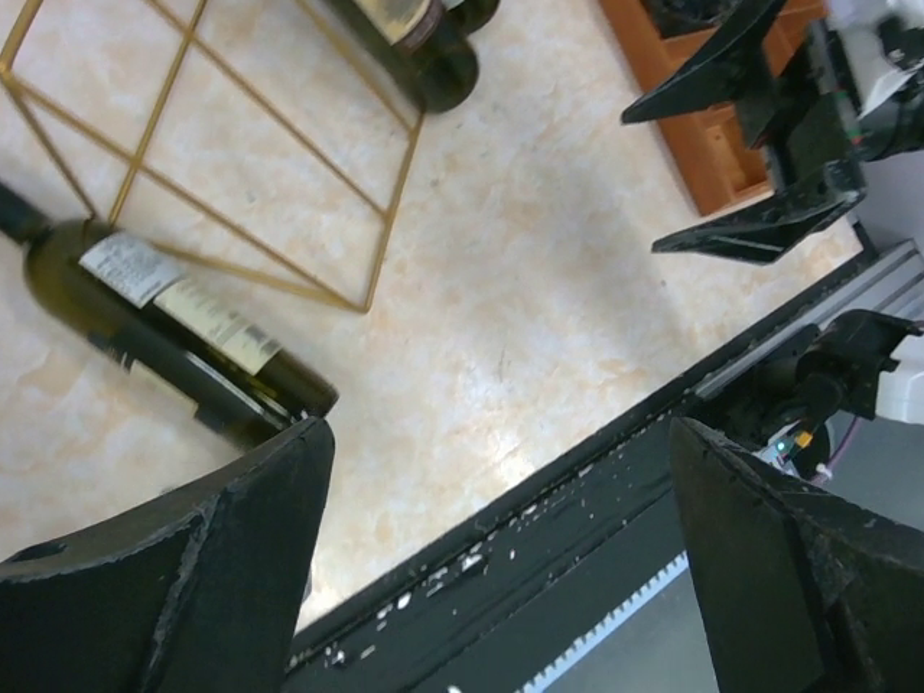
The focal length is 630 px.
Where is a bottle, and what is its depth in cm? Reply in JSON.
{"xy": [103, 280], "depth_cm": 38.1}
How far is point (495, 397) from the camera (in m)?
0.540
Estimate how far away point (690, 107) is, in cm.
42.0
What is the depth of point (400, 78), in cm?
50.1
